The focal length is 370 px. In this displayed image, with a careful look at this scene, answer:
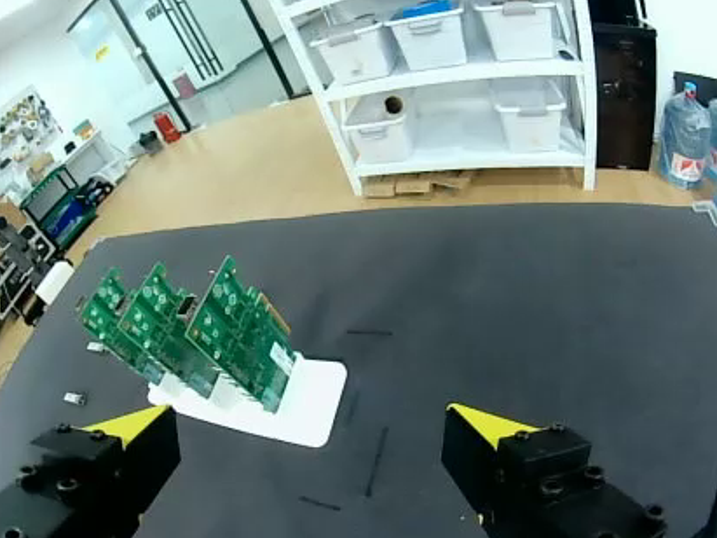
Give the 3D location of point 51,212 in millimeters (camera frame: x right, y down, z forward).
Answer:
(-3227, -648, 2875)

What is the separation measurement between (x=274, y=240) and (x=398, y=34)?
111.1 cm

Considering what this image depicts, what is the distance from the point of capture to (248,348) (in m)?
0.246

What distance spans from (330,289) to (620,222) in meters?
0.333

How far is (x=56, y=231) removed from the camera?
279.5 centimetres

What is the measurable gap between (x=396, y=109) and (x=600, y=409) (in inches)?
57.41

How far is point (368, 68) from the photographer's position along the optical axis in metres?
1.319

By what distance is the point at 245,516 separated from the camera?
0.241 meters

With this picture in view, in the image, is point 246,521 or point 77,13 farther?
point 77,13

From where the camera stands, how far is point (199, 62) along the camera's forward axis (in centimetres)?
323.2

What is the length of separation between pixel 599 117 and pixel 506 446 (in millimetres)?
1721

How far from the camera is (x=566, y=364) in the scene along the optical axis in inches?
10.04

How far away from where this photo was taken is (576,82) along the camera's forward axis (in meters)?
1.216

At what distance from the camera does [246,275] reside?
1.503ft

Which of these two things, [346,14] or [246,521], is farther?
[346,14]

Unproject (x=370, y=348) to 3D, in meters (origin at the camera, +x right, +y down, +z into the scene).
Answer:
(0.011, 0.071, 0.327)

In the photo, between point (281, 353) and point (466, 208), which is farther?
point (466, 208)
